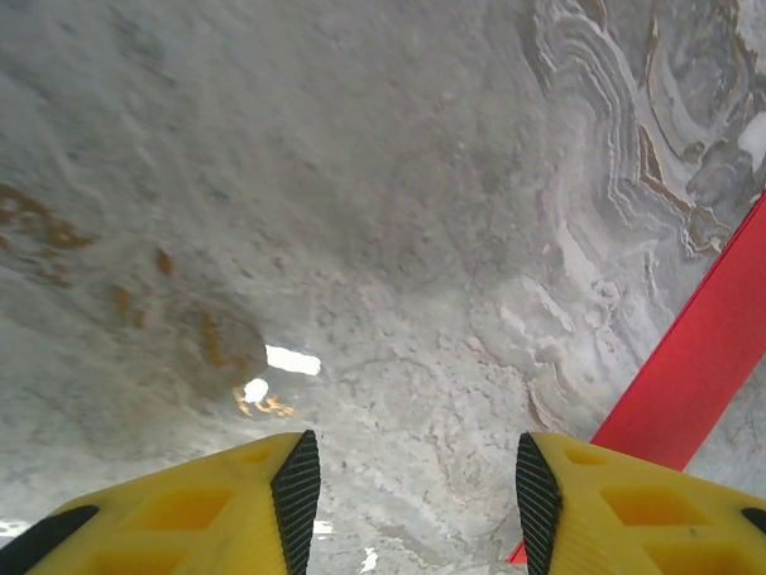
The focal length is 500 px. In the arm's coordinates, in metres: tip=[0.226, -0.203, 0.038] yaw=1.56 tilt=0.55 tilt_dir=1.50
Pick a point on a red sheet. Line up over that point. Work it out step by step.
Red sheet: pixel (708, 349)
Spot straight below the gripper: (355, 379)
Offset right in the picture ≈ 0.159 m
Offset up in the picture ≈ -0.050 m (measured parallel to the ground, though from here the point appears above the landing spot)
Picture right, in the arm's axes = (cos(yaw), sin(yaw)) = (cos(1.56), sin(1.56)) = (0.011, 1.000)
Picture up, in the arm's axes = (-sin(yaw), cos(yaw)) = (-1.000, 0.011)
Move = offset right * picture right + offset up * picture up = 0.159 * (0.011, 1.000) + (-0.050) * (-1.000, 0.011) = (0.052, 0.158) m
New position = tip + move = (0.226, -0.203) + (0.052, 0.158) = (0.278, -0.045) m
Distance to move = sqrt(0.052^2 + 0.158^2) = 0.166 m
Lined up already (within 0.02 m)? 0.166 >= 0.02, so no
